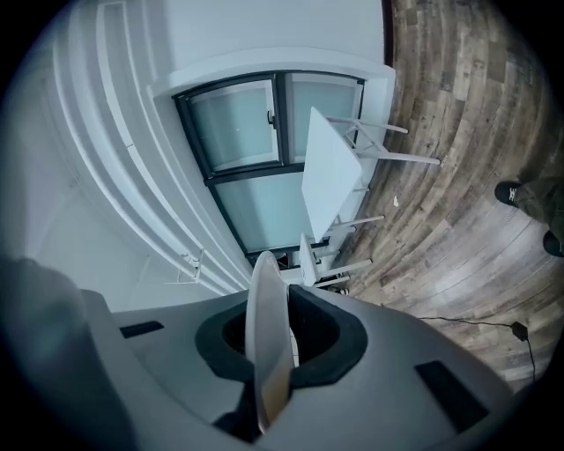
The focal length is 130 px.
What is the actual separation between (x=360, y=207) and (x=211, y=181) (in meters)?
1.741

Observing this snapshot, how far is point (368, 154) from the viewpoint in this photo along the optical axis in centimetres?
45.4

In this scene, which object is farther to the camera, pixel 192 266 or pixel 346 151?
pixel 192 266

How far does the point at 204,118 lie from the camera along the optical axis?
897 mm

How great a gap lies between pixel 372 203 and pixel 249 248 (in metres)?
2.115

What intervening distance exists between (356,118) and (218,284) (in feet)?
8.505

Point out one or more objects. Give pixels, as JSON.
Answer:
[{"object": "plate", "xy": [268, 326]}]

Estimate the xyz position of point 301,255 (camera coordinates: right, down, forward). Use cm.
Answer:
(26.4, 46.9, 187.6)

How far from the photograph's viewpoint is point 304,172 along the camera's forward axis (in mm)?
1119

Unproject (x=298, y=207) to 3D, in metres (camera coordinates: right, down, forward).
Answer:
(0.210, -0.214, 1.872)

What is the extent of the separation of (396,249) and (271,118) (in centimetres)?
163.2

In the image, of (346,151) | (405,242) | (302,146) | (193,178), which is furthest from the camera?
(302,146)

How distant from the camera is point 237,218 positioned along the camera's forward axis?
6.113 feet

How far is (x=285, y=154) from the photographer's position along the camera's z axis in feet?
4.041

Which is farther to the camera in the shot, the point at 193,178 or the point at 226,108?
the point at 193,178

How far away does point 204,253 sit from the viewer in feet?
4.858

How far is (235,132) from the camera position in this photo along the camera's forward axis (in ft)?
3.457

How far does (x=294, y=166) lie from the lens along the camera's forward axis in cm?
131.5
